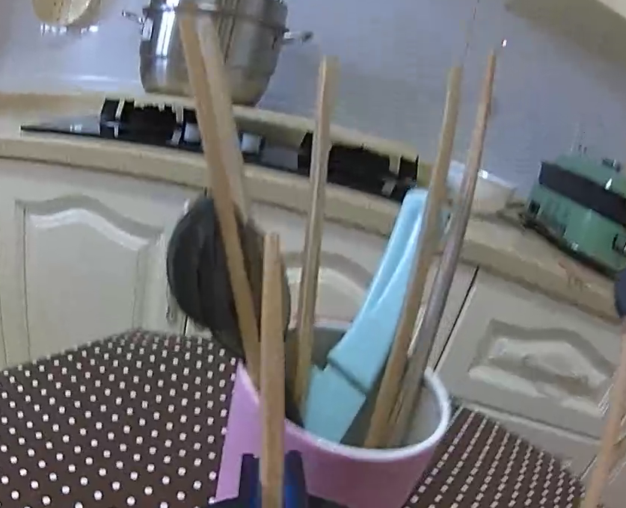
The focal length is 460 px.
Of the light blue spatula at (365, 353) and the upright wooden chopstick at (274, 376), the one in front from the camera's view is the upright wooden chopstick.
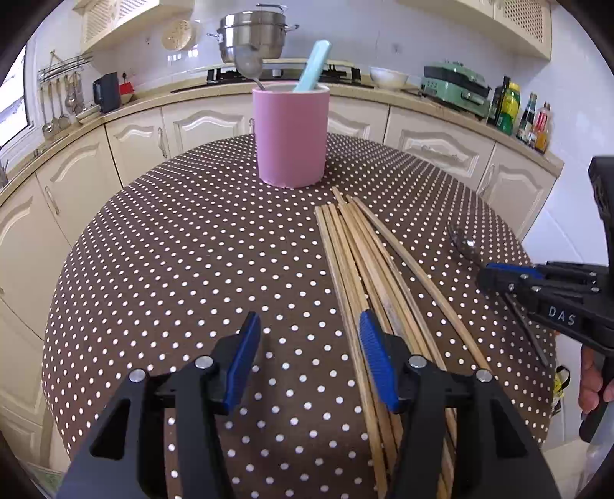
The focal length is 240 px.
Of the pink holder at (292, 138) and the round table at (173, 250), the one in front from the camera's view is the round table.
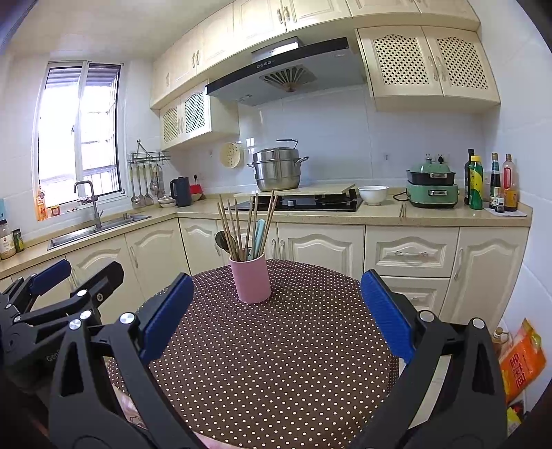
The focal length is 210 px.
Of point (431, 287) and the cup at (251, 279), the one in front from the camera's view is the cup at (251, 279).
